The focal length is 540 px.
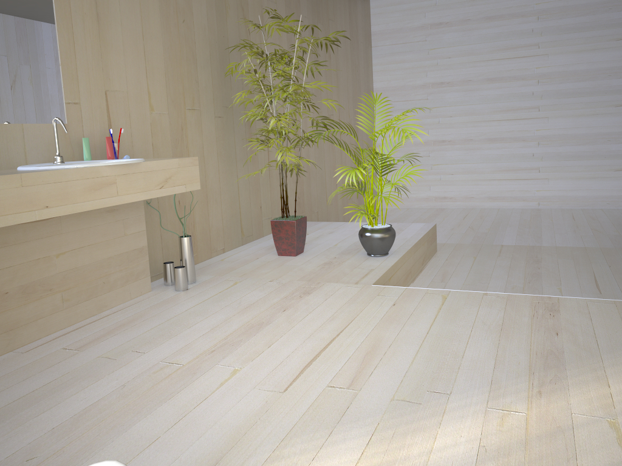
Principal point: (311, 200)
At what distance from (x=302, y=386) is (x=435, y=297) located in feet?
3.68

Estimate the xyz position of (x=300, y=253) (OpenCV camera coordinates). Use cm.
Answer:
(-7, 39, 394)

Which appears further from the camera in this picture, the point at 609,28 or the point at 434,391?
the point at 609,28

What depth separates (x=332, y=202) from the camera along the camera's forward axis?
6.27 metres

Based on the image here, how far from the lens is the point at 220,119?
13.4 feet

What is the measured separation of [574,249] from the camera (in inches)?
187

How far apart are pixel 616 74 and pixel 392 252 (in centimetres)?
465

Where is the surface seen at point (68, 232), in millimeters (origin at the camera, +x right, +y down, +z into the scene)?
(-1171, 154, 2596)

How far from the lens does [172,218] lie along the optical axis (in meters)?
3.55

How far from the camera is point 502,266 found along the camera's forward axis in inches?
170

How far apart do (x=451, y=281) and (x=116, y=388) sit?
8.80 feet

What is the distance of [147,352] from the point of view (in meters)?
2.22

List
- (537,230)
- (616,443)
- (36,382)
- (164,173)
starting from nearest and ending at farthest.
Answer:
(616,443), (36,382), (164,173), (537,230)

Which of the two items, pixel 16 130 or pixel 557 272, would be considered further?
pixel 557 272

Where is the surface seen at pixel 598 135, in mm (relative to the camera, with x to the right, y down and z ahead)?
(3623, -831, 6787)

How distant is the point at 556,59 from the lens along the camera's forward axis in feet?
22.5

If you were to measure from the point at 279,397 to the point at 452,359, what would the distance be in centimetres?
67

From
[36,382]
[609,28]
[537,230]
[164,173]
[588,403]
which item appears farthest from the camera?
[609,28]

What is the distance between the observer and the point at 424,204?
7759mm

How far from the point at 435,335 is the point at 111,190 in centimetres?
151

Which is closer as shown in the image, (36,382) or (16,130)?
(36,382)

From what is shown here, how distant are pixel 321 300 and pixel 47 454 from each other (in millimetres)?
1529

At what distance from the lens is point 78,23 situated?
2829 mm
